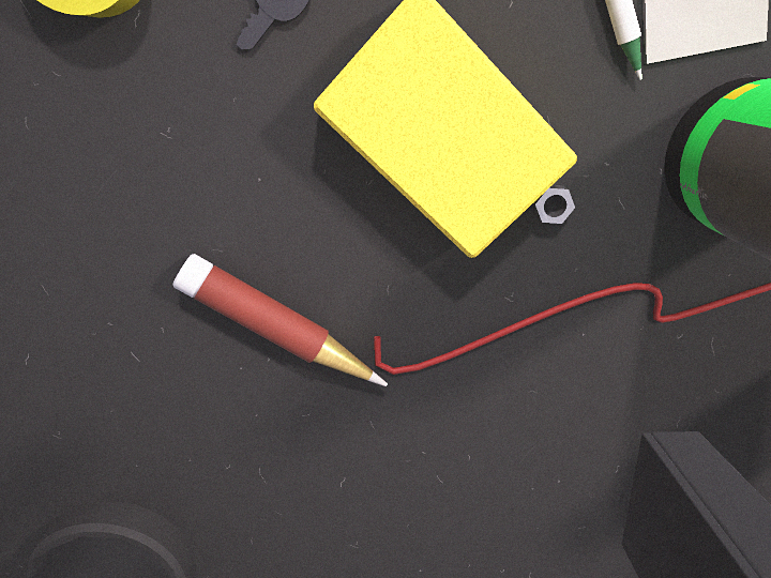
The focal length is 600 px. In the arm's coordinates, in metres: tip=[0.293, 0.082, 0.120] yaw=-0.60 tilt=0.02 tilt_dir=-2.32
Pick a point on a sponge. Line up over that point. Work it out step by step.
Sponge: at (444, 125)
Where the gripper would land: (352, 206)
Gap right in the image ~ 0.038 m
Gap up in the image ~ 0.040 m
Image right, in the arm's axes = (cos(yaw), sin(yaw)) = (cos(-0.60), sin(-0.60)) = (0.825, -0.565)
Image up, in the arm's axes = (-sin(yaw), cos(yaw)) = (0.565, 0.825)
Move = gap right * image right + gap up * image up = 0.038 * (0.825, -0.565) + 0.040 * (0.565, 0.825) = (0.054, 0.012) m
Target = tip + move = (0.293, 0.082) + (0.054, 0.012) = (0.347, 0.094) m
Distance to move = sqrt(0.054**2 + 0.012**2) = 0.055 m
Lined up before the move (within 0.02 m)? 0.055 >= 0.02, so no
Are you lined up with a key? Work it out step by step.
Key: at (268, 18)
Where the gripper would land: (352, 206)
Gap right in the image ~ -0.033 m
Gap up in the image ~ 0.079 m
Image right, in the arm's axes = (cos(yaw), sin(yaw)) = (cos(-0.60), sin(-0.60)) = (0.825, -0.565)
Image up, in the arm's axes = (-sin(yaw), cos(yaw)) = (0.565, 0.825)
Move = gap right * image right + gap up * image up = -0.033 * (0.825, -0.565) + 0.079 * (0.565, 0.825) = (0.017, 0.084) m
Target = tip + move = (0.293, 0.082) + (0.017, 0.084) = (0.310, 0.166) m
Distance to move = sqrt(0.017**2 + 0.084**2) = 0.086 m
Lined up (within 0.02 m)? 0.086 >= 0.02, so no
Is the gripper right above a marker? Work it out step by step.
Marker: at (267, 317)
Where the gripper would land: (352, 206)
Gap right in the image ~ -0.040 m
Gap up in the image ~ -0.049 m
Image right, in the arm's axes = (cos(yaw), sin(yaw)) = (cos(-0.60), sin(-0.60)) = (0.825, -0.565)
Image up, in the arm's axes = (-sin(yaw), cos(yaw)) = (0.565, 0.825)
Move = gap right * image right + gap up * image up = -0.040 * (0.825, -0.565) + (-0.049) * (0.565, 0.825) = (-0.061, -0.018) m
Target = tip + move = (0.293, 0.082) + (-0.061, -0.018) = (0.232, 0.064) m
Distance to move = sqrt((-0.061)**2 + (-0.018)**2) = 0.064 m
Lined up (within 0.02 m)? 0.064 >= 0.02, so no
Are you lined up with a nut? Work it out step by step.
Nut: at (561, 210)
Where the gripper would land: (352, 206)
Gap right in the image ~ 0.098 m
Gap up in the image ~ -0.001 m
Image right, in the arm's axes = (cos(yaw), sin(yaw)) = (cos(-0.60), sin(-0.60)) = (0.825, -0.565)
Image up, in the arm's axes = (-sin(yaw), cos(yaw)) = (0.565, 0.825)
Move = gap right * image right + gap up * image up = 0.098 * (0.825, -0.565) + (-0.001) * (0.565, 0.825) = (0.080, -0.056) m
Target = tip + move = (0.293, 0.082) + (0.080, -0.056) = (0.373, 0.026) m
Distance to move = sqrt(0.080**2 + (-0.056)**2) = 0.098 m
Lined up (within 0.02 m)? 0.098 >= 0.02, so no
